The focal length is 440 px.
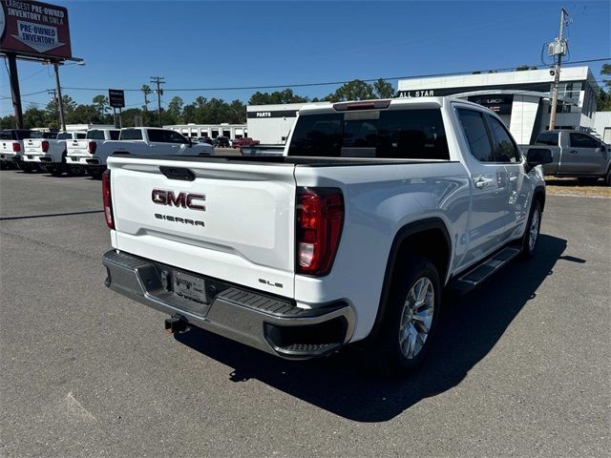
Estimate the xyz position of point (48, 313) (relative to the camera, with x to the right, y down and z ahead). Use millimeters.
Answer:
(-2463, 809, 4246)

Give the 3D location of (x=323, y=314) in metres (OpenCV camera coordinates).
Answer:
(0.09, 0.44, 2.30)

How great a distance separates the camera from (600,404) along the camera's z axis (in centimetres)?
286

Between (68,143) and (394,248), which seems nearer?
(394,248)

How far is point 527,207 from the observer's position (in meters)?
5.62

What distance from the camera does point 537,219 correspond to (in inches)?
255

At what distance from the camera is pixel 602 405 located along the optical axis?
2.84 meters

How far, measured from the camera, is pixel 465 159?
12.3 ft

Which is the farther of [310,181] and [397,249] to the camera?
[397,249]

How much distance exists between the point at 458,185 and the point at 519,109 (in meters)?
40.0

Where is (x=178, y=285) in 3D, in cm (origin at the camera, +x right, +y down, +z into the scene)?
(-86, 38, 298)

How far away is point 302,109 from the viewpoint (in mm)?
4895

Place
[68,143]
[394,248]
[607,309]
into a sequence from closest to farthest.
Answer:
[394,248], [607,309], [68,143]

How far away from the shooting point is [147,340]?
3.71 meters

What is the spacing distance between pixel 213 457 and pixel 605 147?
16.9m

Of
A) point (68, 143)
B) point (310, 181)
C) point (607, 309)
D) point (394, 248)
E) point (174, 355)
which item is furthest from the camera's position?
point (68, 143)

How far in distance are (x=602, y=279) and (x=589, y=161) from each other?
11489mm

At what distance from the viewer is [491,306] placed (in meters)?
4.55

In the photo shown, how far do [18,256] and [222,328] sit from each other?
16.9 feet

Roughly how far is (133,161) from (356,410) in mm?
2264

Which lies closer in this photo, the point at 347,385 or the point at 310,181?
the point at 310,181

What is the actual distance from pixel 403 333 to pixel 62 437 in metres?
2.17

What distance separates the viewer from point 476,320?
421cm
